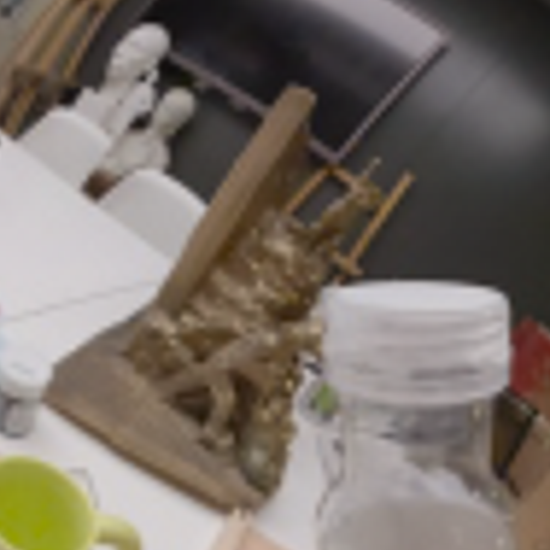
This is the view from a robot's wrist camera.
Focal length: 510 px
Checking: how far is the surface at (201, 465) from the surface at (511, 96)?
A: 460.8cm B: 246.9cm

B

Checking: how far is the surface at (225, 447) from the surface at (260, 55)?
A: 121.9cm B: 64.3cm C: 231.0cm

C

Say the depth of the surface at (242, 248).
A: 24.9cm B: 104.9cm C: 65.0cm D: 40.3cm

C

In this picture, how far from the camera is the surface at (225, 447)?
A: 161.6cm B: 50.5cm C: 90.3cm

B

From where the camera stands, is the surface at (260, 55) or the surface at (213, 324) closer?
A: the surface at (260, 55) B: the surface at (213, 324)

B

